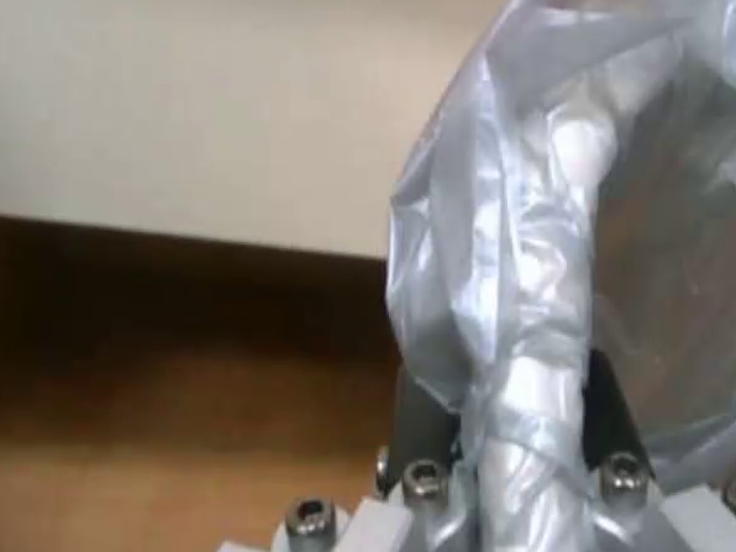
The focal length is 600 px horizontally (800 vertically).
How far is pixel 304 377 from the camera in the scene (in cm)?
60.4

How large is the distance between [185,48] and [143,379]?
1.086 feet

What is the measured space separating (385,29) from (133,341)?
0.403 meters

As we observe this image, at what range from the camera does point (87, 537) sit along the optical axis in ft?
1.529

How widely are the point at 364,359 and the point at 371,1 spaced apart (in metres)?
0.373

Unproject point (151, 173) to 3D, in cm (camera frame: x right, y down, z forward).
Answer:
(-11.2, -4.0, 33.3)

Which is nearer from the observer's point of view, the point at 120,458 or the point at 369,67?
the point at 369,67

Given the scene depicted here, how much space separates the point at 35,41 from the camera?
303 mm

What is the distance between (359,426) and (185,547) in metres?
0.171

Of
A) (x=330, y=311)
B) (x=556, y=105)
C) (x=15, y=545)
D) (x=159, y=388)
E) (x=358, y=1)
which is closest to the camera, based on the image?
(x=556, y=105)

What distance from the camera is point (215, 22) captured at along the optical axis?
0.302 metres

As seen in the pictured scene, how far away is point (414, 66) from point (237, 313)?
0.389 metres

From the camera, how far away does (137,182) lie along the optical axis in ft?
1.099

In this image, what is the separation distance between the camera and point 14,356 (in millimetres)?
573

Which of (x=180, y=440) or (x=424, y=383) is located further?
(x=180, y=440)

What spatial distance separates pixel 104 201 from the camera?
13.35 inches

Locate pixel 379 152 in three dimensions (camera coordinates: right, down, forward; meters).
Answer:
(0.008, -0.051, 0.334)

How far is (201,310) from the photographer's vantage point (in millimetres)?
648

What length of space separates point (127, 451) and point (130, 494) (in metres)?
0.035

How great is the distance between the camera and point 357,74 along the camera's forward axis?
315 millimetres

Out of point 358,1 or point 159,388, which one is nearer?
point 358,1

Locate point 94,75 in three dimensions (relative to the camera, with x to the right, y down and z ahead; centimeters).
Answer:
(-13.1, -7.3, 31.1)

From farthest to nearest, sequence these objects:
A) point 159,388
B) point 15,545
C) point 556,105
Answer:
point 159,388, point 15,545, point 556,105
